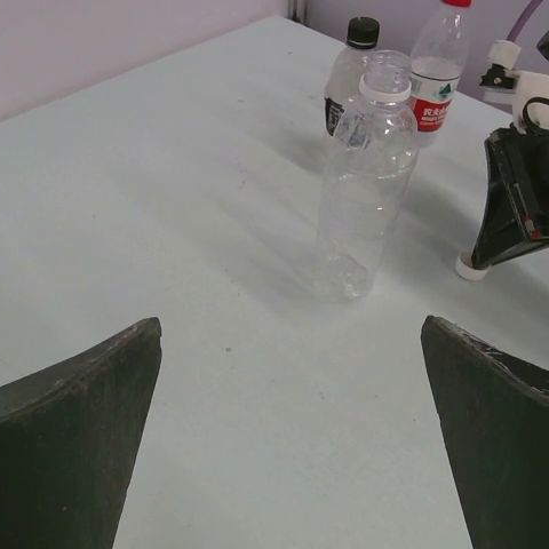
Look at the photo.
If I drag the white cap at (464,268) straight away from the round black cap at (363,37), which way does it move in the image, left or right?
Answer:
right
Supposing the image were spun a quarter turn four times, would the round black cap at (363,37) lie to the left or right of the white cap at (464,268)?
Answer:
left
